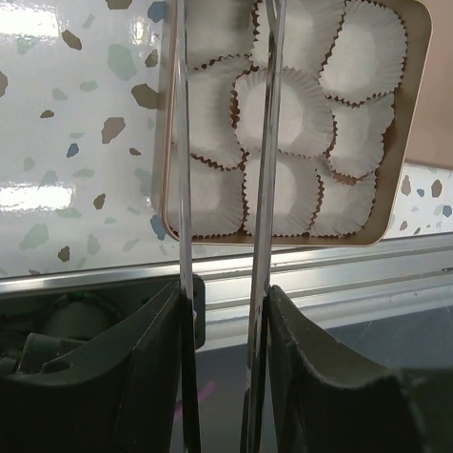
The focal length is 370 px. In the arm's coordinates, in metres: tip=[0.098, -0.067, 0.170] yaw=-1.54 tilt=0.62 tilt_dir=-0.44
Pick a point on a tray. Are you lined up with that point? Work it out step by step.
Tray: at (413, 12)
Spot straight below the gripper: (176, 213)
Gap right in the picture ≈ 0.176 m
Gap up in the picture ≈ 0.140 m
Picture right, in the arm's axes = (cos(yaw), sin(yaw)) = (cos(-1.54), sin(-1.54)) = (0.031, -1.000)
Picture up, in the arm's axes = (-sin(yaw), cos(yaw)) = (1.000, 0.031)
Move = gap right × picture right + gap up × picture up = 0.176 × (0.031, -1.000) + 0.140 × (1.000, 0.031) = (0.145, -0.172) m
Target = tip + move = (0.098, -0.067) + (0.145, -0.172) = (0.243, -0.239) m
Distance to move = √(0.145² + (-0.172)²) = 0.225 m
Lined up (within 0.02 m)? 0.225 ≥ 0.02, so no
